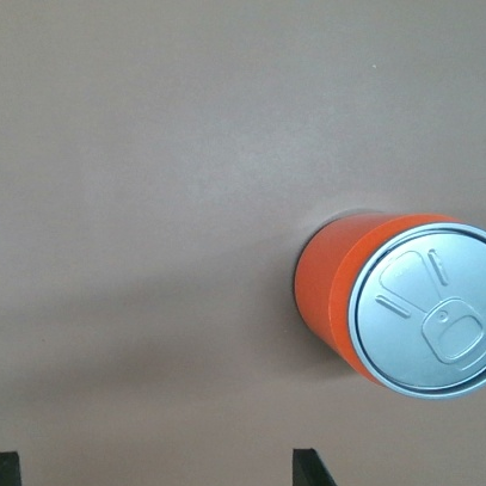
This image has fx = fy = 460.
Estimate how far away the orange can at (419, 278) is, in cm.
42.2
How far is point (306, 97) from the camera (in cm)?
58.7
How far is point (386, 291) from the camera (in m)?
0.421
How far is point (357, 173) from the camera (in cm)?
60.1
